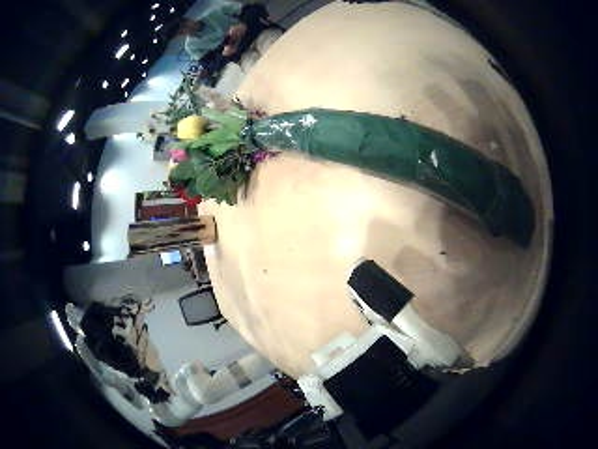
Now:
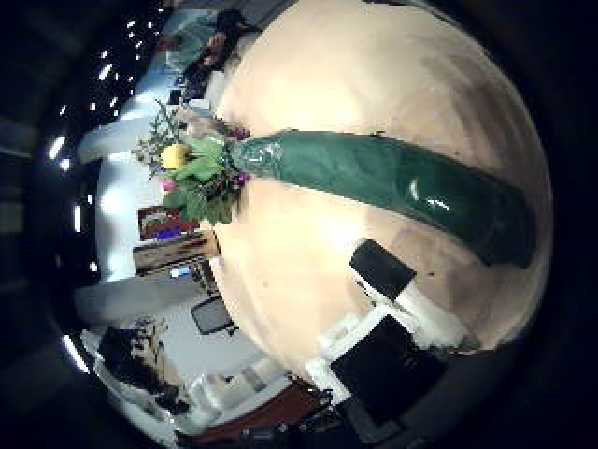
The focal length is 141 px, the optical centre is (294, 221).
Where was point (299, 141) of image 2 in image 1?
[329, 115]
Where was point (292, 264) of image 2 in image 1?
[299, 248]
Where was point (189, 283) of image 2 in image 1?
[180, 272]
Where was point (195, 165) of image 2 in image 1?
[213, 135]
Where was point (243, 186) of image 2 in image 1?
[255, 167]
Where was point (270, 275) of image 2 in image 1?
[271, 261]
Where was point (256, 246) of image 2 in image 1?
[261, 229]
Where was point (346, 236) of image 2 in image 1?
[362, 216]
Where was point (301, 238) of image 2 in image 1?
[313, 219]
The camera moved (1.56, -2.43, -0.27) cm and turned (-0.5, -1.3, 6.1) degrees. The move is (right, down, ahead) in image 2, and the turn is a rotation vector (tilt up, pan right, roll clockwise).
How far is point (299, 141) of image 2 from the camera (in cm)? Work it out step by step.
Match in image 1: (329, 115)
Lens distortion: too large to triangulate
Estimated depth: about 7.8 cm
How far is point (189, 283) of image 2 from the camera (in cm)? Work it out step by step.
Match in image 1: (180, 272)
Lens distortion: too large to triangulate
Estimated depth: about 194.5 cm
